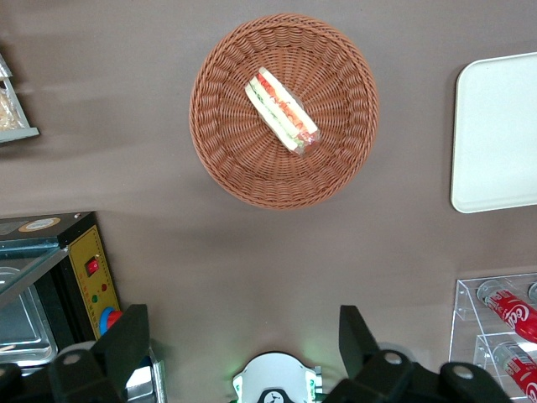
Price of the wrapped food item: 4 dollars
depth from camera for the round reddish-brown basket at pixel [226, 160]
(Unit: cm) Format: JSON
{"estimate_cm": 55.5}
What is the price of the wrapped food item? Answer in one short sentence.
The wrapped food item costs 4 dollars.
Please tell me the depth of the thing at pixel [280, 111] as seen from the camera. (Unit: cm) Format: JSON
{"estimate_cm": 45.9}
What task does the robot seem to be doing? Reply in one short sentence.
The robot seems to be handling packaged food and drinks on a table, perhaps about to pick something up.
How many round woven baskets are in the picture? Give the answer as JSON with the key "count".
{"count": 1}
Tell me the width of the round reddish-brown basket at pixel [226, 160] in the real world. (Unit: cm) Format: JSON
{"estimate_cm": 29.1}
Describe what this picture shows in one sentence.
Seen from above, a grey-brown surface holds a round woven basket with a wrapped food item in it, a white tray, red bottles in a clear holder and a black and yellow machine, with dark gripper parts at the bottom edge.
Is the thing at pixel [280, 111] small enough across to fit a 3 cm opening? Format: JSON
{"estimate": false}
